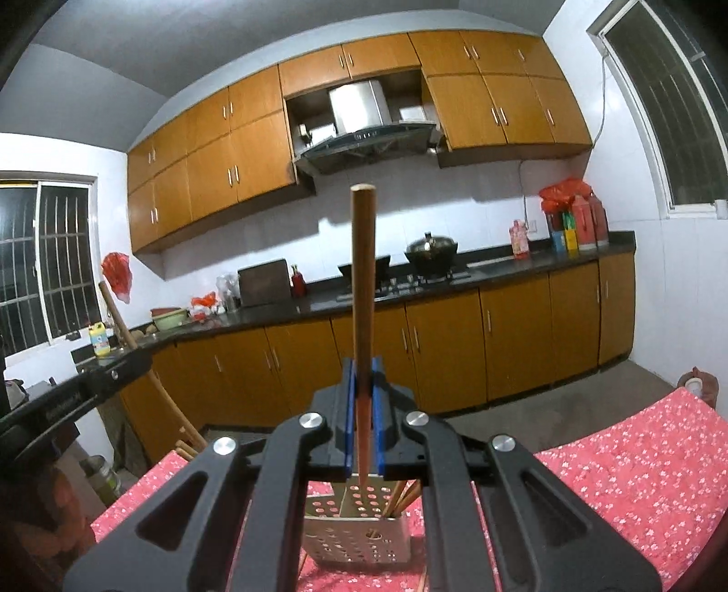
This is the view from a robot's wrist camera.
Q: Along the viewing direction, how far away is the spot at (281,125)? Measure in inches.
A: Roughly 57.0 in from the viewpoint.
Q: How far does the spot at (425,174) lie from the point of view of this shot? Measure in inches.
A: Maybe 69.2 in.
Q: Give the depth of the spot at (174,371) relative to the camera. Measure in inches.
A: Approximately 59.5 in.
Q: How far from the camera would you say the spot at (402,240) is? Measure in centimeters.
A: It's roughly 184.8 cm from the lens.
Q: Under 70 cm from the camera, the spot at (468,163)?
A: No.
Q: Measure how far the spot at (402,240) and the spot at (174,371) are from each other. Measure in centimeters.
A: Around 178.6 cm, point to point.
